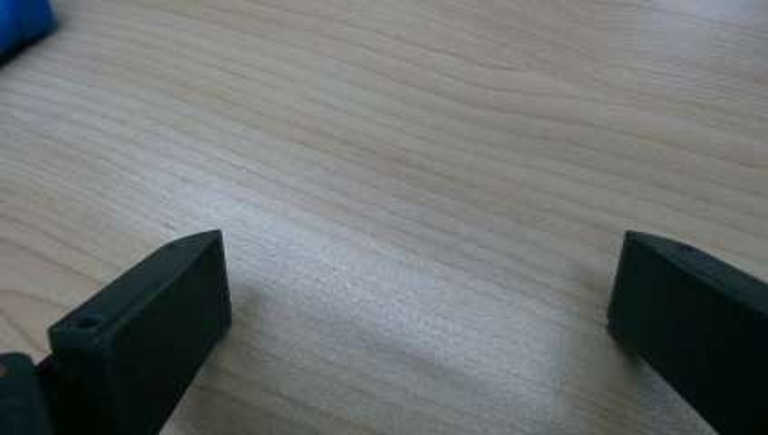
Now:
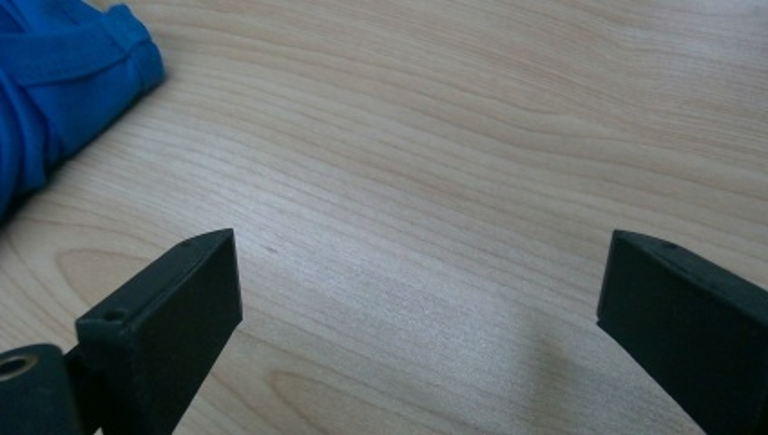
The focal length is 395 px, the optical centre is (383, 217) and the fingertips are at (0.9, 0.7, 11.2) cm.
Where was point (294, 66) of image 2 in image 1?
[215, 15]
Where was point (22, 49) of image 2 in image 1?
out of view
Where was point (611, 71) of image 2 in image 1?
[579, 25]
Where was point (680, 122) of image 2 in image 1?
[655, 80]
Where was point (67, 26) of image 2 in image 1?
out of view
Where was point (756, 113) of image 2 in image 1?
[738, 71]
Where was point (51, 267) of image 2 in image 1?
out of view
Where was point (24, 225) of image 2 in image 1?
out of view
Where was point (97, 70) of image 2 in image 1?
out of view
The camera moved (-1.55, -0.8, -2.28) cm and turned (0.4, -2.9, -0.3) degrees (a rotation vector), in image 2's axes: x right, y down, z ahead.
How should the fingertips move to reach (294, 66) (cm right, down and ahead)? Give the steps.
Same point in image 1: (215, 15)
Lens distortion: small
With the camera's turn undone = (215, 15) rotated by (-0.4, 2.9, 0.3) degrees = (240, 22)
Disparity in x = 240 - 294 = -54 px
Pixels from centre = 240 - 383 = -143 px
Depth = (focal length × move right - pixels from centre × move ahead) / disparity = (395 × (-1.55) - (-143) × (-2.28)) / (-54) = (-612.25 - 326.04) / (-54) = -938.29 / (-54) = 17.4 cm
Right of the camera = (x - centre x) × depth / focal length = (294 - 383) × 17.4 / 395 = -3.9 cm
Down from the camera = (y - centre y) × depth / focal length = (66 - 217) × 17.4 / 395 = -6.7 cm
Offset = (right, down, depth) - fingertips = (-3.9, -6.7, 17.4) - (0.9, 0.7, 11.2) = (-4.8, -7.4, 6.2) cm
If I closed now, would that point be between the fingertips? no
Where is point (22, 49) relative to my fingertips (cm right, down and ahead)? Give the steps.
Same point in image 1: out of view, so can't triangulate
Depth ≈ 13.6 cm
Right of the camera = (x - centre x) × depth / focal length = (22 - 383) × 13.6 / 395 = -12.4 cm
Down from the camera = (y - centre y) × depth / focal length = (49 - 217) × 13.6 / 395 = -5.8 cm
Offset = (right, down, depth) - fingertips = (-12.4, -5.8, 13.6) - (0.9, 0.7, 11.2) = (-13.3, -6.5, 2.4) cm
If I closed now, would that point be between the fingertips? no
